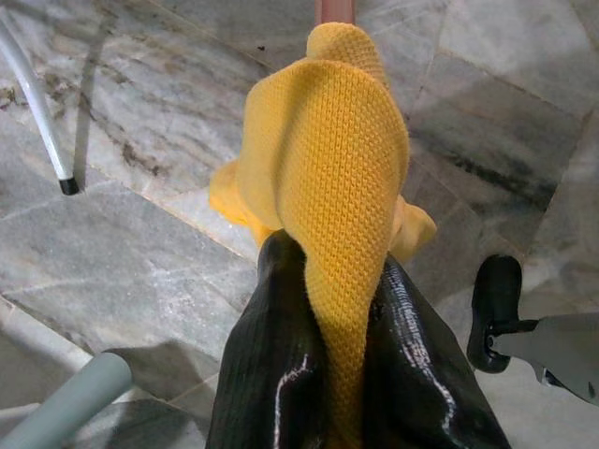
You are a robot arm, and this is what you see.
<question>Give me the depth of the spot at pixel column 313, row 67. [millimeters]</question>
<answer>Approximately 65 millimeters</answer>
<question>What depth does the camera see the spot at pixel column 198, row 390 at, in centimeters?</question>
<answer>Approximately 68.1 centimeters</answer>
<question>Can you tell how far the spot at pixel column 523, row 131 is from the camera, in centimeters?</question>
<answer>Approximately 64.2 centimeters</answer>
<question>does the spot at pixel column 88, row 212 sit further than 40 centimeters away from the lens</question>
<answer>Yes</answer>
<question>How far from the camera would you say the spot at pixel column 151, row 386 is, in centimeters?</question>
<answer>Approximately 68.9 centimeters</answer>
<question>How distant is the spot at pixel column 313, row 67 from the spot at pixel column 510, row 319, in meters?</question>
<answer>Approximately 0.632 meters</answer>
